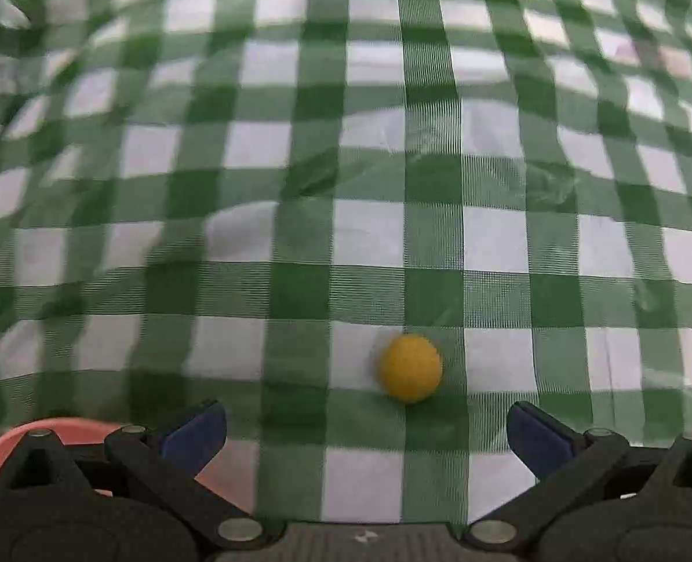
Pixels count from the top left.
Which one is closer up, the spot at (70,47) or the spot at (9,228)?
spot at (9,228)

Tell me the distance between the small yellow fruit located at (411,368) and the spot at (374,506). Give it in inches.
2.5

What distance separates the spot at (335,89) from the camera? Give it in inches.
9.0

